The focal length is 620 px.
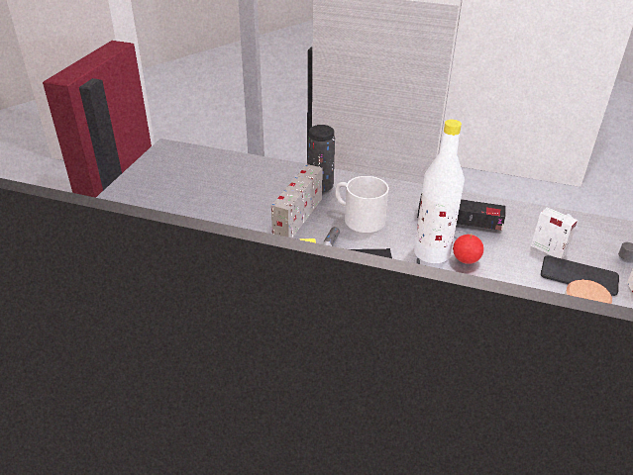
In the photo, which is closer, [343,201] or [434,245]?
[434,245]

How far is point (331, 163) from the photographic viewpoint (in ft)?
4.722

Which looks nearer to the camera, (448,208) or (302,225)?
(448,208)

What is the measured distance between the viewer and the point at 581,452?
738 millimetres

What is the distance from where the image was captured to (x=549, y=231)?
1.276 m

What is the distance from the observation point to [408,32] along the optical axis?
2352 mm

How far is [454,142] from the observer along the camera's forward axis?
1.130 metres

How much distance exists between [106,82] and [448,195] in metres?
1.685

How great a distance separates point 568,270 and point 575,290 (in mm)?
211

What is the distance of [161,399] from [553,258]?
82.5 centimetres

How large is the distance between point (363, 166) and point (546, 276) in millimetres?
1597

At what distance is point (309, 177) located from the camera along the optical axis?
4.495 ft

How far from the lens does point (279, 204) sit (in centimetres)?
128.6

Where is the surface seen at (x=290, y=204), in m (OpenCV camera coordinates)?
(-0.054, -0.069, 1.286)

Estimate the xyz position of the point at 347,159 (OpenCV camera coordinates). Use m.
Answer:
(0.138, -0.349, 2.768)

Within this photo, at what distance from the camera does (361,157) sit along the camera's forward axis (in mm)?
2740

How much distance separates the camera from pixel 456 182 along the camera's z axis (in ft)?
3.819

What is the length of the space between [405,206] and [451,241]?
8.24 inches

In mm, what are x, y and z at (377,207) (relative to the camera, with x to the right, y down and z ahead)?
(132, -65, 1322)

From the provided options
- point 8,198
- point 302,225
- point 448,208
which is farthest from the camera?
point 302,225

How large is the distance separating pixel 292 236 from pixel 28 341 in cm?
56.6

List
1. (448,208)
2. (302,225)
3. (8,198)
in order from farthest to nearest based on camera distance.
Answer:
(302,225)
(448,208)
(8,198)

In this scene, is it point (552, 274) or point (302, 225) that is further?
point (302, 225)
